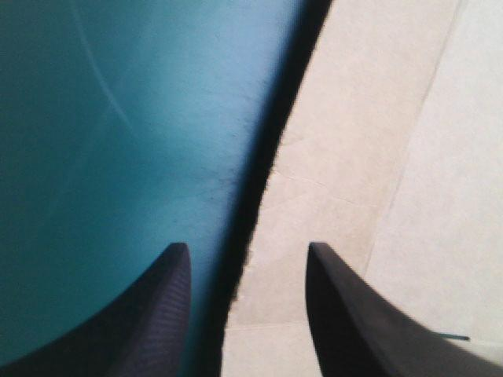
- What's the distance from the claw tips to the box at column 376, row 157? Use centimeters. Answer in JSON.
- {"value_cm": 16.8}
